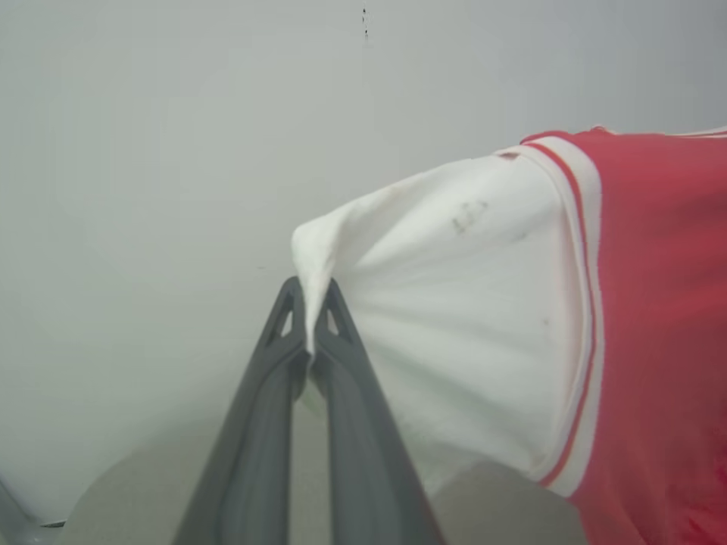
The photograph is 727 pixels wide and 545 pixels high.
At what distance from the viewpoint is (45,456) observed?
24.96 inches

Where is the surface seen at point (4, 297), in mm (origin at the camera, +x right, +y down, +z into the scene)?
(-572, 41, 518)

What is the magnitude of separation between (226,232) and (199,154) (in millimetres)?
121

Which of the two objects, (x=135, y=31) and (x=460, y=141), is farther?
(x=460, y=141)

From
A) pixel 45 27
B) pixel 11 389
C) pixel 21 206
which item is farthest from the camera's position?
pixel 11 389

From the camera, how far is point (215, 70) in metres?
0.464

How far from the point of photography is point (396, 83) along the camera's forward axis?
0.518 meters

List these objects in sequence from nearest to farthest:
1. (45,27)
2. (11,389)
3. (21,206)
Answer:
(45,27) → (21,206) → (11,389)

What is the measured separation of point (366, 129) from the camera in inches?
20.98

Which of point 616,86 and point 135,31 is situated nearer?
point 135,31

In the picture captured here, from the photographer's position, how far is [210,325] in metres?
0.598

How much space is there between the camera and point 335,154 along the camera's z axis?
0.538 meters

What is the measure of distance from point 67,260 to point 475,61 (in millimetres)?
677

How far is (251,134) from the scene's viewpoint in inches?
19.84

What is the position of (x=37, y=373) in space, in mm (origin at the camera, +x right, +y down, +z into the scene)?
(-562, 177, 572)

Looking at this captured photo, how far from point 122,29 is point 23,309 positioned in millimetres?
458

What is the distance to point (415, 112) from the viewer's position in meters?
0.538

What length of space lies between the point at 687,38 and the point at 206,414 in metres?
1.008

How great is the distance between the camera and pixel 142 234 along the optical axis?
1.724 feet

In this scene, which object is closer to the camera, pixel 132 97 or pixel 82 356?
pixel 132 97

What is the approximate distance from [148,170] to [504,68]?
0.534 m

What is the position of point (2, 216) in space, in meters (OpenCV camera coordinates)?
(-0.534, -0.082, 0.476)

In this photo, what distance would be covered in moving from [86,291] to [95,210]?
0.443 ft
